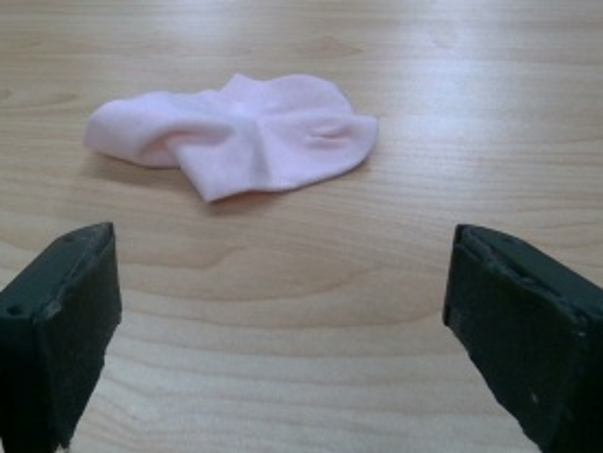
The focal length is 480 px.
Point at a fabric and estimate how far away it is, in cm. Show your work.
Pixel: (266, 136)
Edges: (109, 155), (367, 116)
Size in the image = √((367 − 109)² + (155 − 116)²) = 261 px
Actual size ≈ 12.3 cm
Depth = focal length × actual size / size in the image = 480 × 12.3 / 261 = 22.6 cm
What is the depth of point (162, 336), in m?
0.171
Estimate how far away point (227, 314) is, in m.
0.174
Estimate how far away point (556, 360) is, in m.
0.068
